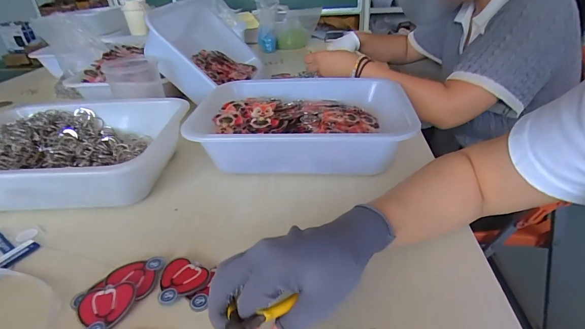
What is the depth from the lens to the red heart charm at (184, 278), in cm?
33.9
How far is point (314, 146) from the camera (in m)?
0.505
